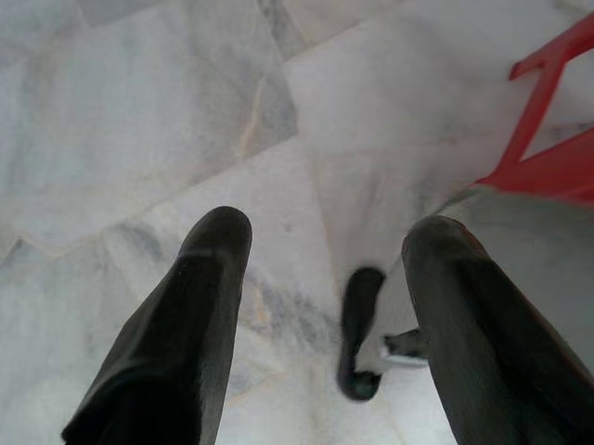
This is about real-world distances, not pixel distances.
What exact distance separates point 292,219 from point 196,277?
21.45 inches

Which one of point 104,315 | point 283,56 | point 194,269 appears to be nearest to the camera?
point 194,269

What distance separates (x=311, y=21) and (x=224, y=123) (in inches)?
9.55

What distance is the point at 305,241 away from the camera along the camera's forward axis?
0.609 metres

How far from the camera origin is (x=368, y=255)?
0.608 m

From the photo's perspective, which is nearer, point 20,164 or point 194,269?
point 194,269

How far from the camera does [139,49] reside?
0.654 m

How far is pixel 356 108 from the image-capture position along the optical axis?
642mm

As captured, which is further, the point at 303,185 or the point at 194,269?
the point at 303,185

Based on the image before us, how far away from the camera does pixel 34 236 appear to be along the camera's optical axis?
1.995 ft

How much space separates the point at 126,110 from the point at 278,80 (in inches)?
10.43

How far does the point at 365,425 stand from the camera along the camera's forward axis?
1.891 feet

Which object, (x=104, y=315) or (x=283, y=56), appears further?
(x=283, y=56)

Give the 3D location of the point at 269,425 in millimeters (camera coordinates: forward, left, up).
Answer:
(574, 46, -312)

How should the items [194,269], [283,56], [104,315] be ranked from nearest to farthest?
[194,269] → [104,315] → [283,56]

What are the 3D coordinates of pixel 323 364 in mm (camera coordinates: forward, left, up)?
(587, -37, -224)

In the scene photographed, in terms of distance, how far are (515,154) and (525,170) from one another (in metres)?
0.059

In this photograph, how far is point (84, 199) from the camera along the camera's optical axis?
0.618 metres

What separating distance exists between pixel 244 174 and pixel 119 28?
35.0cm

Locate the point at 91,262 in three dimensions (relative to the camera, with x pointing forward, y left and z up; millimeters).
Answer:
(605, 336, -66)

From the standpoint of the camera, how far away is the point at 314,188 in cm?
62.1

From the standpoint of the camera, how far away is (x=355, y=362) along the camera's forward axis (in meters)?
0.566

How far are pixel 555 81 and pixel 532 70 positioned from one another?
0.526 feet
